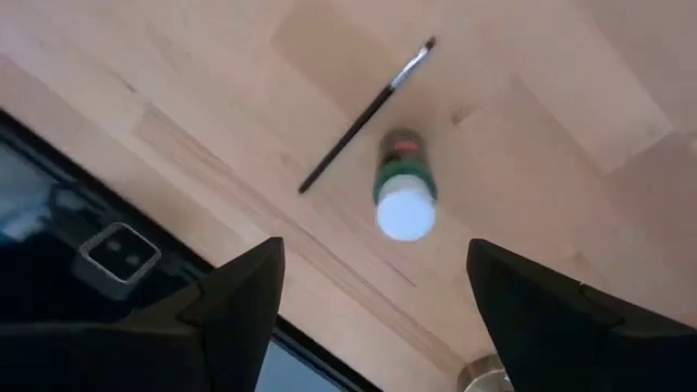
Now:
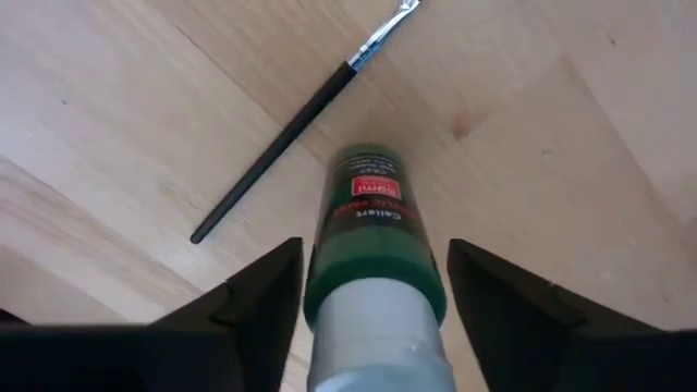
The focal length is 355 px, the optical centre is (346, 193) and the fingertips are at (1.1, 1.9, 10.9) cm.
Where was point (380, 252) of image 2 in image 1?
[406, 166]
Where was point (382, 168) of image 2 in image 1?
[410, 138]
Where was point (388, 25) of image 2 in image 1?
[412, 63]
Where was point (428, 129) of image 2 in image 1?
[437, 119]
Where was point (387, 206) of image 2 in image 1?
[411, 151]
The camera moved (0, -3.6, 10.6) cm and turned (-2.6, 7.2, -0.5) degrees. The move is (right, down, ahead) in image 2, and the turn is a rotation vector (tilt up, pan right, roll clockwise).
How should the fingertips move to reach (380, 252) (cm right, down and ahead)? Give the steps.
Match in image 1: (406, 166)
Lens distortion: small
With the camera's turn undone = (406, 166) rotated by (2.6, -7.2, 0.5) degrees = (361, 151)
Shift in y = 151 − 252 = -101 px
Pixels from centre = 151 − 193 = -42 px
Depth = (focal length × move down − pixels from centre × move ahead) ÷ shift = (355 × (-3.6) − (-42) × 10.6) ÷ (-101) = (-1278 − (-445.2)) ÷ (-101) = -832.8 ÷ (-101) = 8.2 cm
Right of the camera = (x − centre x) × depth ÷ focal length = (380 − 346) × 8.2 ÷ 355 = 0.8 cm
Down from the camera = (y − centre y) × depth ÷ focal length = (252 − 193) × 8.2 ÷ 355 = 1.4 cm
From the fingertips = (right, down, depth) − fingertips = (0.8, 1.4, 8.2) − (1.1, 1.9, 10.9) = (-0.3, -0.5, -2.7) cm
If I closed now, would that point be between the fingertips? maybe
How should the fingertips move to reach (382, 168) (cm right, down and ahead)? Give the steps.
Match in image 1: (410, 138)
Lens distortion: small
With the camera's turn undone = (410, 138) rotated by (2.6, -7.2, 0.5) degrees = (366, 123)
Shift in y = 123 − 168 = -45 px
Pixels from centre = 123 − 193 = -70 px
Depth = (focal length × move down − pixels from centre × move ahead) ÷ shift = (355 × (-3.6) − (-70) × 10.6) ÷ (-45) = (-1278 − (-742)) ÷ (-45) = -536 ÷ (-45) = 11.9 cm
Right of the camera = (x − centre x) × depth ÷ focal length = (382 − 346) × 11.9 ÷ 355 = 1.2 cm
Down from the camera = (y − centre y) × depth ÷ focal length = (168 − 193) × 11.9 ÷ 355 = -0.8 cm
From the fingertips = (right, down, depth) − fingertips = (1.2, -0.8, 11.9) − (1.1, 1.9, 10.9) = (0.1, -2.7, 1.0) cm
If I closed now, would that point be between the fingertips? no
